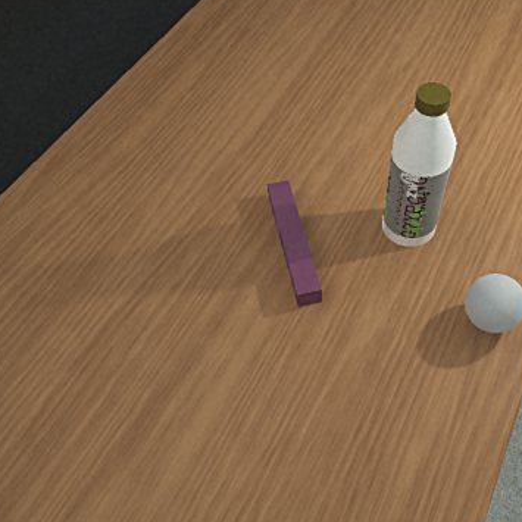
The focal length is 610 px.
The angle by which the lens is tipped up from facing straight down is 36°.
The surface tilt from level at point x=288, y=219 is 0°.
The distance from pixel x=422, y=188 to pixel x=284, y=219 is 0.15 m.
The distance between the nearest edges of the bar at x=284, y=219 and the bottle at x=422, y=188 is 0.09 m.
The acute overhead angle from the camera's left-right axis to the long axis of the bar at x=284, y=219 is 79°.
